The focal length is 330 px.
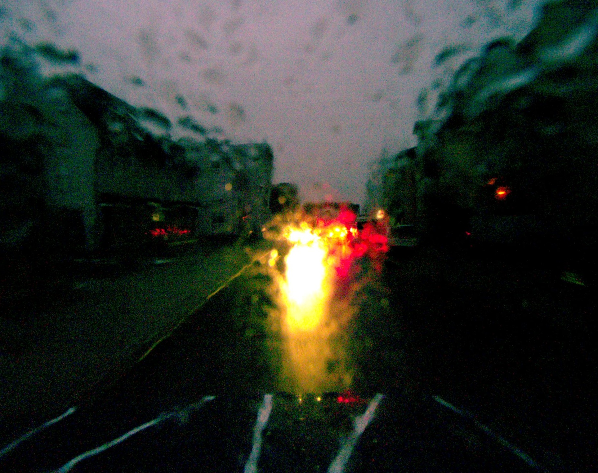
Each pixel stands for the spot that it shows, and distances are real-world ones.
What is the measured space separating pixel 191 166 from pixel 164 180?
438 centimetres

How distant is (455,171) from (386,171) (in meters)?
4.42

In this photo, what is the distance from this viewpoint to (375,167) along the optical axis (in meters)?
24.0

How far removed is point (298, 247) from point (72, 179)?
58.6 feet

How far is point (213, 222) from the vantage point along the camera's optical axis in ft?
125

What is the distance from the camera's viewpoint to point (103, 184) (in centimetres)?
1840

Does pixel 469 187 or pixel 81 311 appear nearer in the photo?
pixel 81 311

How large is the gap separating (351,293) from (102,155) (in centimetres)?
1729

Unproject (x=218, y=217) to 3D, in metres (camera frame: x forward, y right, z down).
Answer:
(38.14, -9.74, -2.26)

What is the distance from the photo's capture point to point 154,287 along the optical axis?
8.96 metres

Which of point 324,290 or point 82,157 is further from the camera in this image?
point 82,157

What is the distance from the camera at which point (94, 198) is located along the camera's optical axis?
60.2 feet

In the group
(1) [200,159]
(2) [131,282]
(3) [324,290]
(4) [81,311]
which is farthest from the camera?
(1) [200,159]

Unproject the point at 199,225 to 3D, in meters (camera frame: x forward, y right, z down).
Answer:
(38.01, -12.00, -1.32)

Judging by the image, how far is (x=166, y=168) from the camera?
25.8 m

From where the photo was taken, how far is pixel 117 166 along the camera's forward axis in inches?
795

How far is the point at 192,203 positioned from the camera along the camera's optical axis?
30.7 meters

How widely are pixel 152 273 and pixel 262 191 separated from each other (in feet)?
102

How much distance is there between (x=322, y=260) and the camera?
1731 cm

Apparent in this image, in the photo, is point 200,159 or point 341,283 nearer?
point 341,283

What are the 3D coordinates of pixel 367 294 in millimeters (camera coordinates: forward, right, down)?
(8635, 1694, 1470)

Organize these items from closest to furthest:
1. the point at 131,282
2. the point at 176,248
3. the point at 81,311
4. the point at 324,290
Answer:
the point at 81,311 → the point at 324,290 → the point at 131,282 → the point at 176,248

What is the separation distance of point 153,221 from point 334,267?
15.9 metres
